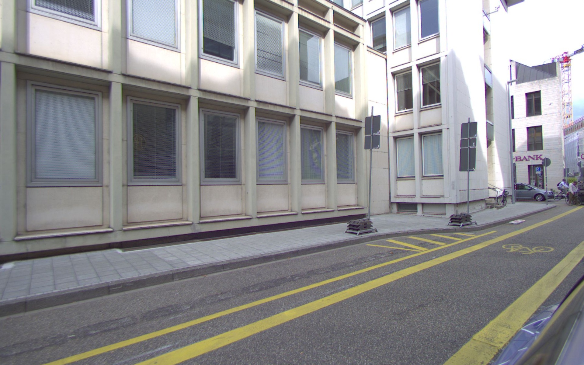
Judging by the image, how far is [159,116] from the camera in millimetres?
10017

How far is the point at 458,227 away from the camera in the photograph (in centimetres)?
1071

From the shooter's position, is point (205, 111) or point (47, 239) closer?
point (47, 239)

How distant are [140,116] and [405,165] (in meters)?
12.1

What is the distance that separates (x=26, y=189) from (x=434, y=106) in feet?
49.5

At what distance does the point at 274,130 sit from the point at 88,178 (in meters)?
5.99

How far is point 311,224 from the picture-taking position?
1139 centimetres

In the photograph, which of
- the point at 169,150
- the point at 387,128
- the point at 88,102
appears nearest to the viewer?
the point at 88,102

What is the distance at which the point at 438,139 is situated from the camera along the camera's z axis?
1418cm

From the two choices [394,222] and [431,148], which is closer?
[394,222]

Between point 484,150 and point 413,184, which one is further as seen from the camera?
point 484,150

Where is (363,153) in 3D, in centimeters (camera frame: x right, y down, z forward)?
(335, -108, 1346)

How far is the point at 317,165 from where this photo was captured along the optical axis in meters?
12.6

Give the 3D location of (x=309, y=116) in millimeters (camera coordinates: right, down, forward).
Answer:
(803, -2291, 11522)

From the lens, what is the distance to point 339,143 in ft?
44.6

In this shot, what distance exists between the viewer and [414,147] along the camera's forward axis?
15.0m

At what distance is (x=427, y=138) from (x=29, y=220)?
14.9 metres

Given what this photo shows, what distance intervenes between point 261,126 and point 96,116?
4.87m

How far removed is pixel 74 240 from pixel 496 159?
21.7 m

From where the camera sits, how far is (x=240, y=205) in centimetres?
977

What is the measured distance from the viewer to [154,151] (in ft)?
37.6

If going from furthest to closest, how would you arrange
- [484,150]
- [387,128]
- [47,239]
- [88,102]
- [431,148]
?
[484,150], [387,128], [431,148], [88,102], [47,239]

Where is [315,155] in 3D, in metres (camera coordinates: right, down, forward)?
(1.15, -0.93, 12.62)
